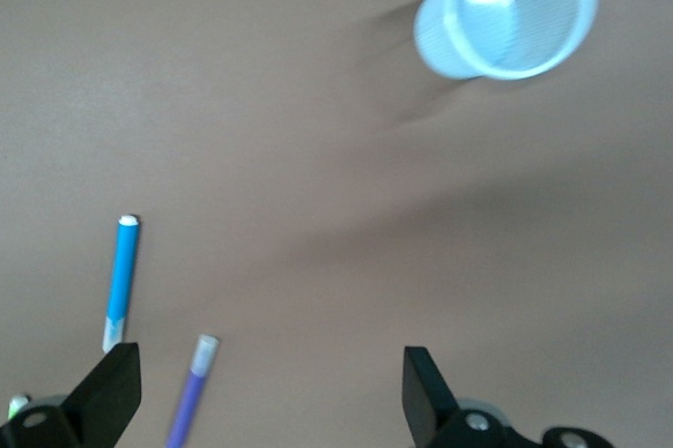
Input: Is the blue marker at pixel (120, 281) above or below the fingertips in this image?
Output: above
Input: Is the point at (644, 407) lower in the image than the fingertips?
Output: yes
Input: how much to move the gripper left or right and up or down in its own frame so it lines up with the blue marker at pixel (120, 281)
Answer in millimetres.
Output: 154 left, 47 down
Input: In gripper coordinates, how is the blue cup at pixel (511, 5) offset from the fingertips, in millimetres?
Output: 178 right, 188 up, 215 forward
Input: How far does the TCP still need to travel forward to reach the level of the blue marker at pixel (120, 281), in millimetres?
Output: 236
